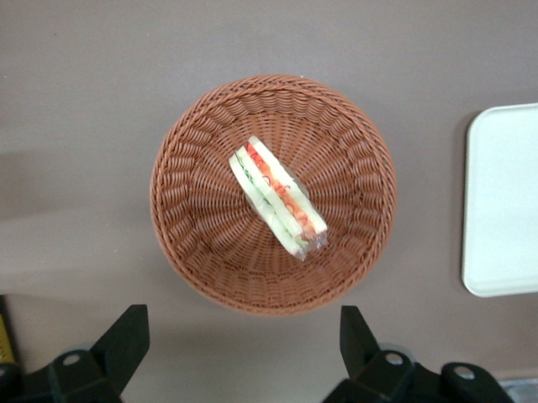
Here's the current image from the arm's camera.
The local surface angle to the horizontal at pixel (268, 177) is 46°.
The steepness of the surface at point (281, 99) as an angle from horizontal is 64°.
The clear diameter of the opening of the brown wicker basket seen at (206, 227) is 274 millimetres.
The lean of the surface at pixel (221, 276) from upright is 31°.
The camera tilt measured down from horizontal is 78°.
